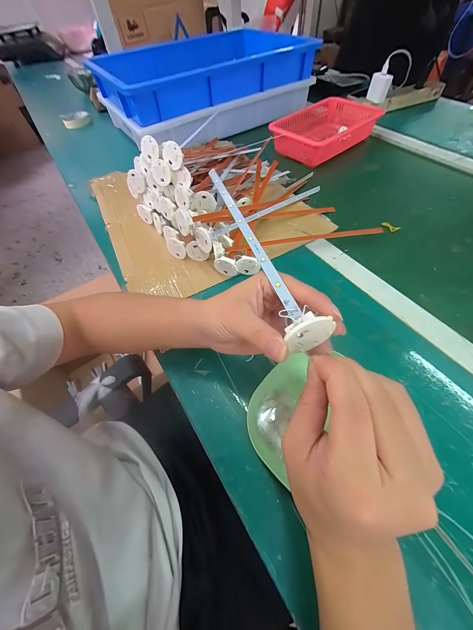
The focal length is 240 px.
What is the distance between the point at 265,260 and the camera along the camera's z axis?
213 mm

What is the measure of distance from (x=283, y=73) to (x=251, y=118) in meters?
0.13

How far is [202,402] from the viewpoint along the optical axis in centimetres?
28.7

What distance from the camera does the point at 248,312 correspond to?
0.615 feet

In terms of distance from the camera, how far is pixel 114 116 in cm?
76.6

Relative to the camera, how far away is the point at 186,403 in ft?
0.94

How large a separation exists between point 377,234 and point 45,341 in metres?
0.51

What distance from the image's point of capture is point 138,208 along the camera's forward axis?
466 mm

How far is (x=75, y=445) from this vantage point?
0.886 ft

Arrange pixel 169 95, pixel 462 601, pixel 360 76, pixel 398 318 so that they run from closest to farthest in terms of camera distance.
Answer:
pixel 462 601
pixel 398 318
pixel 169 95
pixel 360 76

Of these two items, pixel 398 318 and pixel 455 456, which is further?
pixel 398 318

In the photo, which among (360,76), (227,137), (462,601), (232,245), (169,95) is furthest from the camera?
(360,76)

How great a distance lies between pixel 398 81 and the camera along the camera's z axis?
2.177 ft

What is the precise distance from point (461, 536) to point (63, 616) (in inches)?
13.12

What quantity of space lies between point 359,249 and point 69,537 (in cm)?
51.3

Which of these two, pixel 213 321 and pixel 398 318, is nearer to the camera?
pixel 213 321

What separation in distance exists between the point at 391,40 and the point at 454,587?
155.6 cm

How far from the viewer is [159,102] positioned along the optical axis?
55.4 cm

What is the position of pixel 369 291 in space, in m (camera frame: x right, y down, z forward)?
(0.197, -0.034, 0.351)

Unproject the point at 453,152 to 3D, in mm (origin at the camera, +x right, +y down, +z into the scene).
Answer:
(510, -383, 556)

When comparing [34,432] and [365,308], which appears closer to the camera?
[34,432]

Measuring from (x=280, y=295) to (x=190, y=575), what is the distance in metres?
0.41

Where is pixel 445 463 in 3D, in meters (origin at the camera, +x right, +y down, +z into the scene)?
(0.207, 0.147, 0.234)
